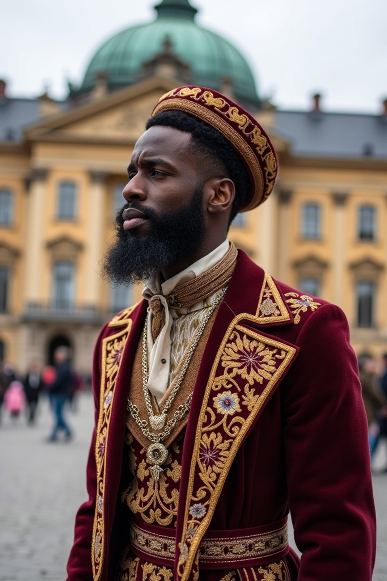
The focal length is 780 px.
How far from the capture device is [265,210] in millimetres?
39531

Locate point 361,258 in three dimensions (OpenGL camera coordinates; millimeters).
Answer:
(8928, 1694, -41250)

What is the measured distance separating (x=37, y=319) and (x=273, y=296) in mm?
36253

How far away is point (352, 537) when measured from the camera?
67.3 inches

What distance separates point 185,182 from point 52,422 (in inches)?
720

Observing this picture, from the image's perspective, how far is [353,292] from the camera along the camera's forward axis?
4141 centimetres

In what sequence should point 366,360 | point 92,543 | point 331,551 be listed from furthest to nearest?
point 366,360 > point 92,543 > point 331,551

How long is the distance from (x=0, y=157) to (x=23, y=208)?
9.49ft

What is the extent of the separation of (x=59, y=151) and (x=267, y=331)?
3801cm

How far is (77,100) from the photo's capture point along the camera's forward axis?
45.1m

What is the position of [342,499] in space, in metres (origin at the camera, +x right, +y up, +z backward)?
(0.33, -0.46, -1.73)

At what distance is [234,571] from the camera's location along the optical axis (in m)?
1.85

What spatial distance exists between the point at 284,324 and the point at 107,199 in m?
38.4

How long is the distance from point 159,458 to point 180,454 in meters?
0.05

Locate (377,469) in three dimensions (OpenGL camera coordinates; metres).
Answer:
(2.68, -2.59, -11.30)

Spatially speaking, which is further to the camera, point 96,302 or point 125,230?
point 96,302

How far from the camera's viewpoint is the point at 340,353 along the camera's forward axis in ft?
6.03

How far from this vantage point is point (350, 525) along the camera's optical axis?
1.73 meters

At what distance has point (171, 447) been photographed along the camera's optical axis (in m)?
1.99

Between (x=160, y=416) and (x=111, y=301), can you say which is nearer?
(x=160, y=416)

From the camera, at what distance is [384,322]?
4072 centimetres

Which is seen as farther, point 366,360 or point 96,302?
point 96,302

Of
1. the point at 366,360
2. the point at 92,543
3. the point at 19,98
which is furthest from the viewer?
the point at 19,98
